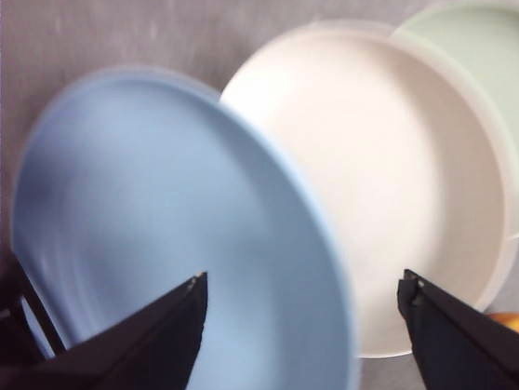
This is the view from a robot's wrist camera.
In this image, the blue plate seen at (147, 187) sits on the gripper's left.
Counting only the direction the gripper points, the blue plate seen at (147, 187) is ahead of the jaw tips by 8.6cm.
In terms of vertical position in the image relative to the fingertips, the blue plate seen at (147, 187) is further up.
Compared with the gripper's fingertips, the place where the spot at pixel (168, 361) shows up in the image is lower.
